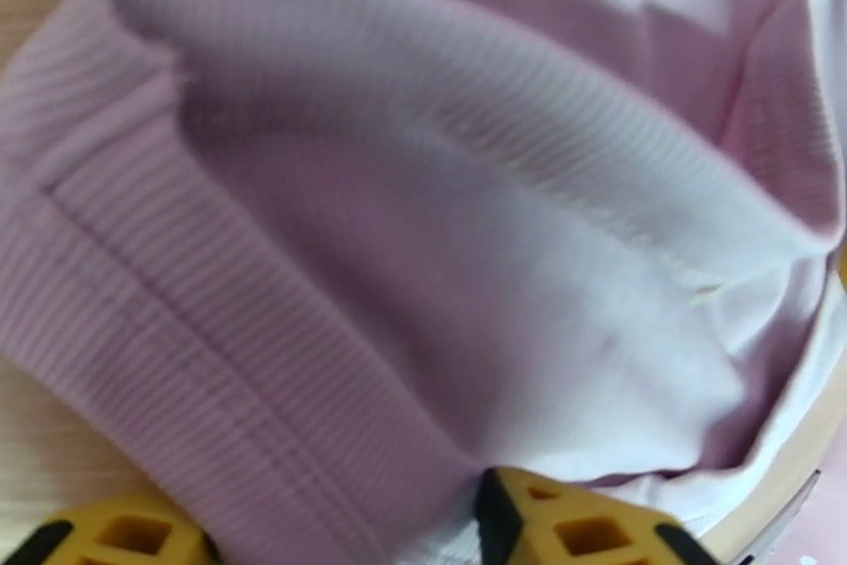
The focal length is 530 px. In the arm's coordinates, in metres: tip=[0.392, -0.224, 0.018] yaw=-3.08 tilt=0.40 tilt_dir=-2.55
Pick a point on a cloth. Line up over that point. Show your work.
Cloth: pixel (362, 183)
Where the gripper would land: (369, 490)
Offset right in the image: about -0.001 m
Offset up in the image: about 0.058 m
Image right, in the arm's axes = (cos(yaw), sin(yaw)) = (cos(-3.08), sin(-3.08)) = (-0.998, -0.062)
Image up, in the arm's axes = (-sin(yaw), cos(yaw)) = (0.062, -0.998)
Move = offset right * image right + offset up * image up = -0.001 * (-0.998, -0.062) + 0.058 * (0.062, -0.998) = (0.005, -0.058) m
Target = tip + move = (0.392, -0.224) + (0.005, -0.058) = (0.397, -0.282) m
Length of the move = sqrt(0.005^2 + (-0.058)^2) = 0.058 m
Already lined up (within 0.02 m)? 0.058 >= 0.02, so no
